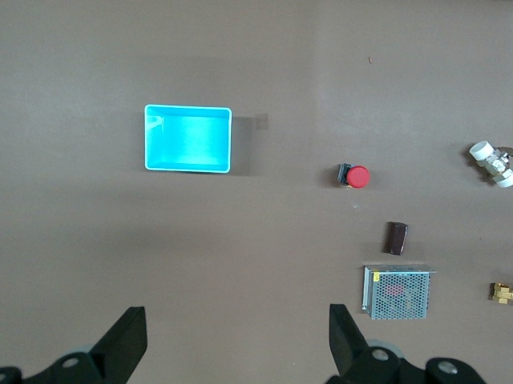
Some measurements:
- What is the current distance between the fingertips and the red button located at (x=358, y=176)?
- ~41.3 centimetres
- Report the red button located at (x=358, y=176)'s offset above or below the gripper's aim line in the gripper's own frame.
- up by 6.3 centimetres
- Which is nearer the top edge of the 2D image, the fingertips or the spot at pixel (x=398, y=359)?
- the fingertips
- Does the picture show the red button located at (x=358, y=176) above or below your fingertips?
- above
